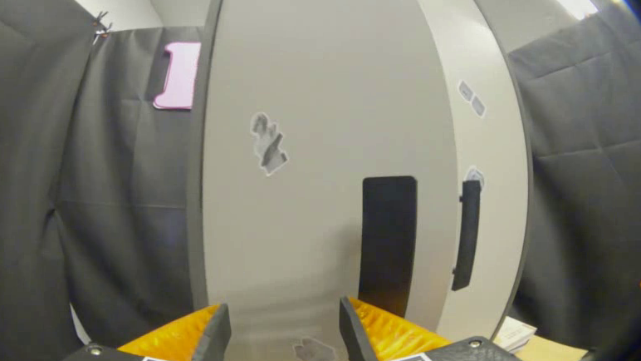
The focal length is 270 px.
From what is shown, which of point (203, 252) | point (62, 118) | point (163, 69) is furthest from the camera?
point (163, 69)

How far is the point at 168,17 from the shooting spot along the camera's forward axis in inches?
68.54

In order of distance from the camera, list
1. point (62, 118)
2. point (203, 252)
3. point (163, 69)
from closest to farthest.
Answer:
point (203, 252) < point (62, 118) < point (163, 69)

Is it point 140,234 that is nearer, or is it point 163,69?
point 140,234

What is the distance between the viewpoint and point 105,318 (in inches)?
21.21

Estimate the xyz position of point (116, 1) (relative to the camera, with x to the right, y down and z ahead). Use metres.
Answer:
(-1.309, -1.378, 0.973)

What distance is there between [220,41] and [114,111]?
63.1 cm

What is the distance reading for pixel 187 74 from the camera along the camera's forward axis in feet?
2.494

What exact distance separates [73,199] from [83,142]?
0.208 m

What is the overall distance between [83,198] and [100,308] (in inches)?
16.40

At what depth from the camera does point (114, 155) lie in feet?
2.050

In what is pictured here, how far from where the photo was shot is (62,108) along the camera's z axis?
20.07 inches

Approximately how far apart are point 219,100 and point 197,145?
65mm

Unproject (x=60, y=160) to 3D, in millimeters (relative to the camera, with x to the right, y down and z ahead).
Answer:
(-795, -62, 522)

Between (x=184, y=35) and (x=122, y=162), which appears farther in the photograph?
(x=184, y=35)

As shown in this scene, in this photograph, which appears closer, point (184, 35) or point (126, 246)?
point (126, 246)

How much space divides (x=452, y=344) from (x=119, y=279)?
0.868 metres

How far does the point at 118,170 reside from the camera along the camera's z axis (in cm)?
62.5

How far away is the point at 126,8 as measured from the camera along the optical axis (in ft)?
3.696

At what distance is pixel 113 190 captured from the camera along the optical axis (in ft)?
2.001

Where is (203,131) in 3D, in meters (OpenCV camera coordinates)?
(-0.135, -0.065, 0.283)

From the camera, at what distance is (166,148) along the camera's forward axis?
69.7 cm

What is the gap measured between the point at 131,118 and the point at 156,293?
2.067 ft
